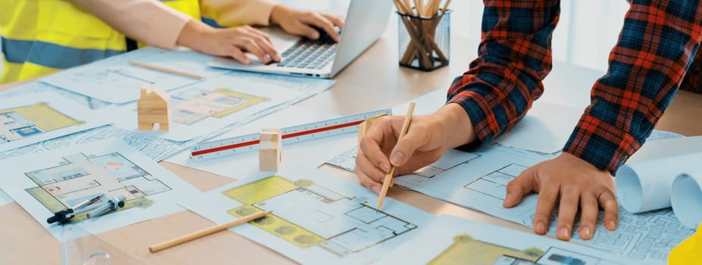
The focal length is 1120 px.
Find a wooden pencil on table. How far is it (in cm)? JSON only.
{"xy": [206, 232], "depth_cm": 132.0}
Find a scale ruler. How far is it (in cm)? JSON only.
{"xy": [287, 136], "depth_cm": 158.9}
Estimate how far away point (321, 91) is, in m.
1.821
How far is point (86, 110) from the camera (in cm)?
171.2
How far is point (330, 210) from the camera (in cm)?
137.4
